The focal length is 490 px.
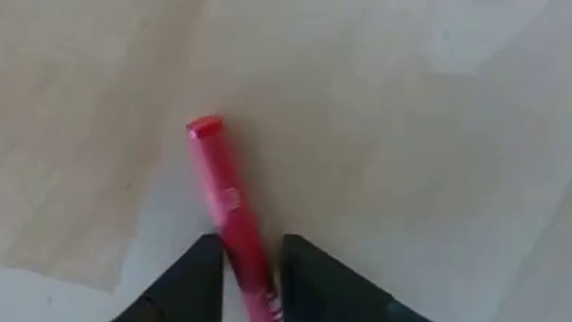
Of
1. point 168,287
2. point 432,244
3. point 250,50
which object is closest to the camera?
point 168,287

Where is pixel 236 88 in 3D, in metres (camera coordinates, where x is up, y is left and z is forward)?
(0.014, 0.010, 0.098)

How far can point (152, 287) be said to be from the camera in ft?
0.24

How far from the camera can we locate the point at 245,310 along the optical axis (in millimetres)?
112

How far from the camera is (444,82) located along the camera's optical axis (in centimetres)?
10.5

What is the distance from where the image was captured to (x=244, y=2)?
0.305ft

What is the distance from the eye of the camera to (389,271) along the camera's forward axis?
0.12 meters

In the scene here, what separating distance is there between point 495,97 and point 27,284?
109mm

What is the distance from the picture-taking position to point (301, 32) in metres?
0.10

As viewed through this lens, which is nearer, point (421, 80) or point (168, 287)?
point (168, 287)

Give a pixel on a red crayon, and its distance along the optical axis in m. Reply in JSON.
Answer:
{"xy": [226, 194], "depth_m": 0.095}

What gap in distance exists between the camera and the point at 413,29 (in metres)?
0.10

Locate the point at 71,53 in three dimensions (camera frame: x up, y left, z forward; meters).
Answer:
(0.021, 0.041, 0.090)

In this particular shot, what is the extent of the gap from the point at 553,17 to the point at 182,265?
8.6 cm

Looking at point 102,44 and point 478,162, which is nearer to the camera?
point 102,44

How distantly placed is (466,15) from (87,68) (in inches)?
2.93

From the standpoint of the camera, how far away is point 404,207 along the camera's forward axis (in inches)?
4.44
